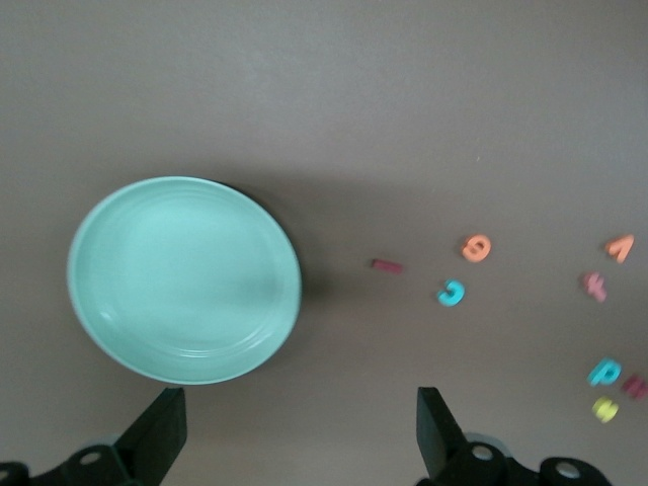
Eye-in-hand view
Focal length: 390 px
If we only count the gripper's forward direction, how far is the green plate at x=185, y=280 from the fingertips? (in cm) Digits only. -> 20.2
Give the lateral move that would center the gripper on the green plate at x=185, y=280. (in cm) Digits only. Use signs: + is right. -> -12.1
